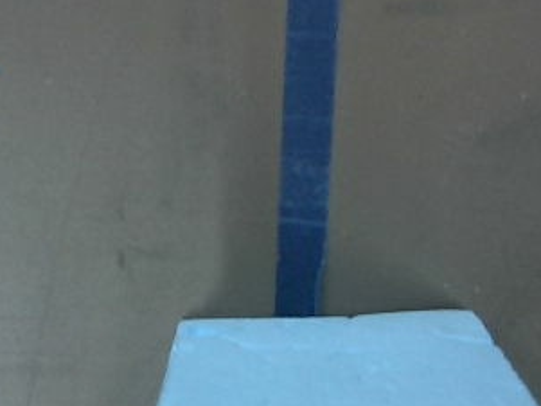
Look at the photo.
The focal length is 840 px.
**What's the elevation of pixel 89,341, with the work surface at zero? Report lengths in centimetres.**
roughly 0.0 centimeters

